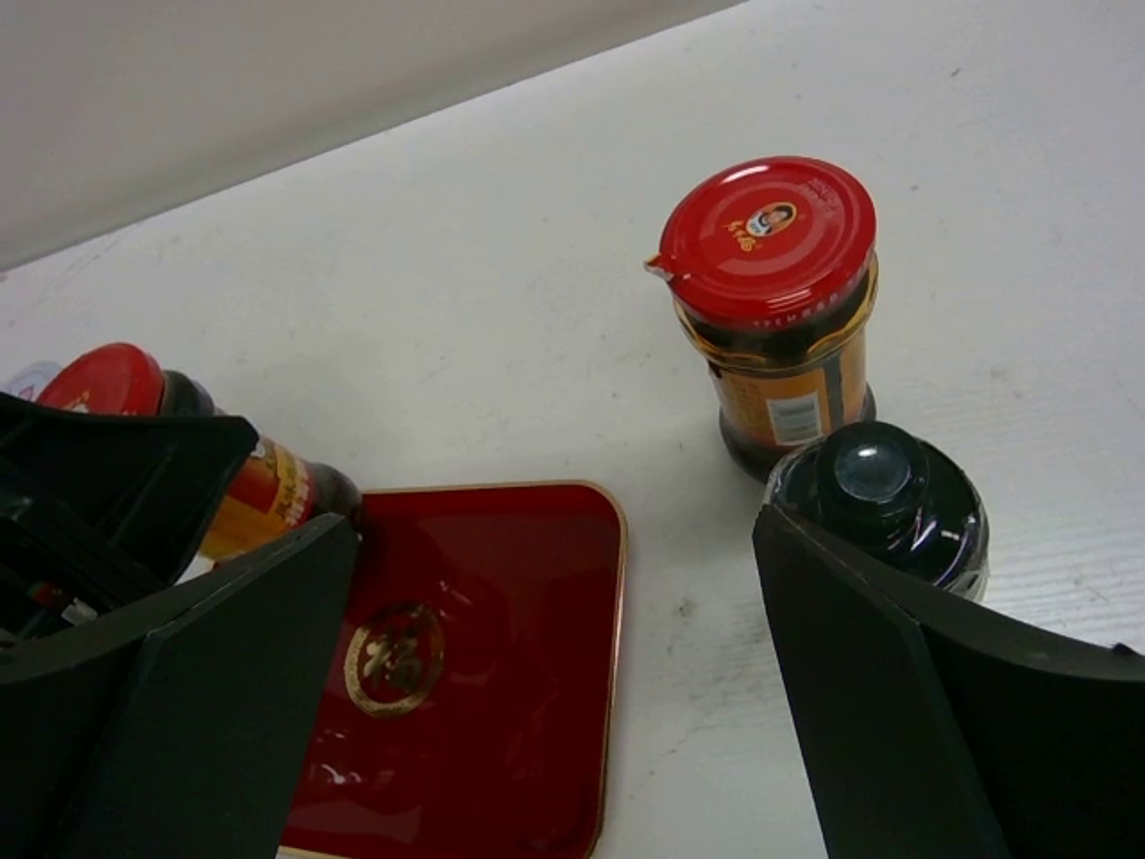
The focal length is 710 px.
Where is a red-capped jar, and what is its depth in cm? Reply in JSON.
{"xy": [770, 267], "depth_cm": 20.9}
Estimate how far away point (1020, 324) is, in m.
0.314
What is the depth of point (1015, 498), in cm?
28.1
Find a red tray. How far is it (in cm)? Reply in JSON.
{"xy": [458, 741], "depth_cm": 30.9}
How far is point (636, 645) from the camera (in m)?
0.305
